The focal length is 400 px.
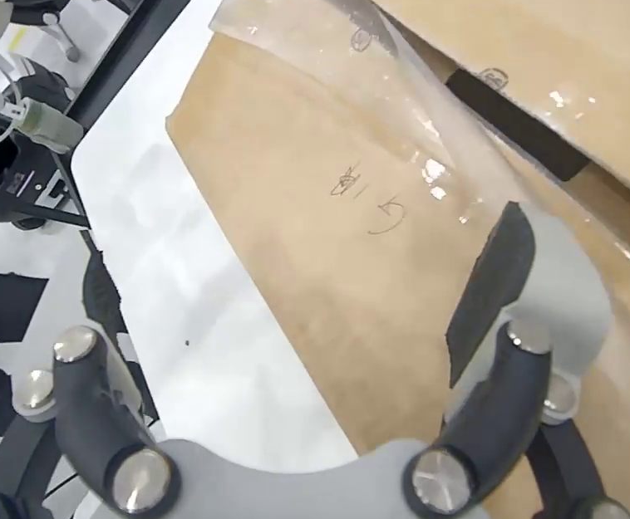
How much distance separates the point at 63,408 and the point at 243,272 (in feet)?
1.074

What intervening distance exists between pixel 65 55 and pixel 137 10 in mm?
879

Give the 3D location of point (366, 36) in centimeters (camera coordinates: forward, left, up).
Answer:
(17.5, -2.4, 10.3)

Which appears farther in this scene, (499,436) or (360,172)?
(360,172)

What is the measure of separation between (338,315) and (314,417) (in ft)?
0.710

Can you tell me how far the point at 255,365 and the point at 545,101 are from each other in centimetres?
33.0

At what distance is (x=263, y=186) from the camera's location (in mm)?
197

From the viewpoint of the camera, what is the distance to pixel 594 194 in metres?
0.131

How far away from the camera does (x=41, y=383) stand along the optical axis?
8.4cm

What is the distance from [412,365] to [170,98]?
0.447 m

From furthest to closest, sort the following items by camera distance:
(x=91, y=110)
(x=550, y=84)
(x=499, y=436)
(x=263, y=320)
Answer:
(x=91, y=110), (x=263, y=320), (x=550, y=84), (x=499, y=436)

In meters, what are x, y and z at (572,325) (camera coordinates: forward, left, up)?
(0.079, -0.049, -0.013)

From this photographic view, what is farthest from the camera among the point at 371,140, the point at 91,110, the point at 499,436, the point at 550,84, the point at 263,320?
the point at 91,110

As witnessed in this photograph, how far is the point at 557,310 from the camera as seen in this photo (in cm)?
7.9

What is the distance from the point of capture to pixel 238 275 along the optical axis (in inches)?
15.76

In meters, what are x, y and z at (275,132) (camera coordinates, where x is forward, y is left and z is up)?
(0.197, 0.021, 0.061)

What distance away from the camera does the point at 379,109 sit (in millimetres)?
171

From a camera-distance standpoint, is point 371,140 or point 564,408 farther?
point 371,140

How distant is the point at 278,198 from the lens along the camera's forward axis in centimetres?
19.3

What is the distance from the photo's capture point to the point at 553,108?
120mm

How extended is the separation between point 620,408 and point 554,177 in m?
0.073

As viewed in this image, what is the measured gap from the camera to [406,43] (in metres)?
0.163
